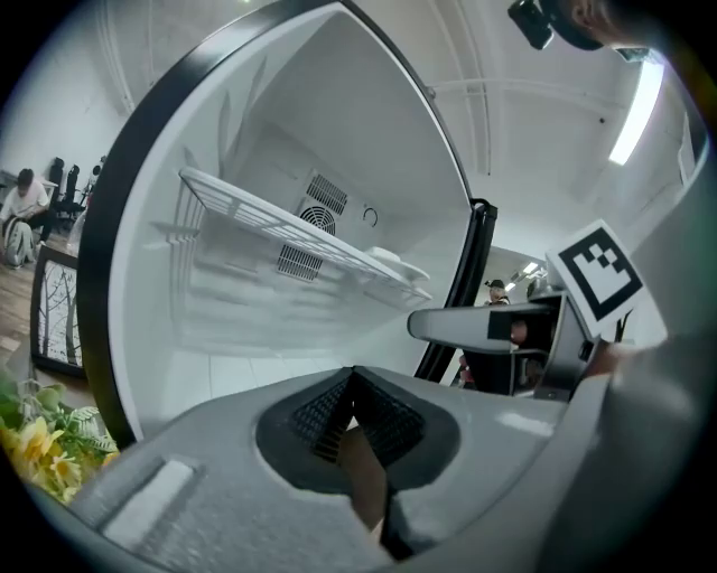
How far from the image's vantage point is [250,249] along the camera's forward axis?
246mm

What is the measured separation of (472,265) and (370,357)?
0.29 metres

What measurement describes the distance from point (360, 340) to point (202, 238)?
0.37m

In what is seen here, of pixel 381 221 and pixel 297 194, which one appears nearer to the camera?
pixel 297 194

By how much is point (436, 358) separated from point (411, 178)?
336 millimetres

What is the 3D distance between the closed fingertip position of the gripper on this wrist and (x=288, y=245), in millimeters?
253

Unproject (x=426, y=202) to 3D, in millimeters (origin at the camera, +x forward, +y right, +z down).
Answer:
(317, 143, -173)

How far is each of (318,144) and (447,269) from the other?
32.8 cm

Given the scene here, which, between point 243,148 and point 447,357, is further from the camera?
point 447,357

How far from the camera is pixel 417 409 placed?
0.06m

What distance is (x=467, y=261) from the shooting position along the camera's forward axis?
0.29m

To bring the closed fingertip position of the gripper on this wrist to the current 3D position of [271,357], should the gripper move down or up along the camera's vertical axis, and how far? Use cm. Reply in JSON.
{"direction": "down", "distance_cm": 7.7}

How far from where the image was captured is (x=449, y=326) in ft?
0.38

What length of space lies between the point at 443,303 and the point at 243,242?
1.176ft

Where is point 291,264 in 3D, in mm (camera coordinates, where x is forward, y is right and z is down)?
(301, -121, -38)

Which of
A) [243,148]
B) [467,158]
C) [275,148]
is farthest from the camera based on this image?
[467,158]

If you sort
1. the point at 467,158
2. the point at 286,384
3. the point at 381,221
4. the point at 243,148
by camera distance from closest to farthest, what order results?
1. the point at 286,384
2. the point at 243,148
3. the point at 381,221
4. the point at 467,158

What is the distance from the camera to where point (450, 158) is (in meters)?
0.19

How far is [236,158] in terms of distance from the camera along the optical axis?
0.18 m

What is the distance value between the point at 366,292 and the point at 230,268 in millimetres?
294

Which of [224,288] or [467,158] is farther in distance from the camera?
[467,158]

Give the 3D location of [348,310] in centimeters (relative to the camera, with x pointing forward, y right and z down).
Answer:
(42.2, -2.1, 6.5)

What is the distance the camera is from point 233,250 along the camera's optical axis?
228mm

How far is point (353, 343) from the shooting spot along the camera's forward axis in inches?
15.85

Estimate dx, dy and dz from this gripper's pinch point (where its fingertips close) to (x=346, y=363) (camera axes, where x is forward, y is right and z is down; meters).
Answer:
(0.256, -0.032, 0.126)

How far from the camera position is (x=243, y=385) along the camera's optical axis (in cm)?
17.8

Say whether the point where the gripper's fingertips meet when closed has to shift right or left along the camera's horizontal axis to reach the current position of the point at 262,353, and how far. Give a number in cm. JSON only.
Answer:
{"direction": "left", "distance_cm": 17.9}
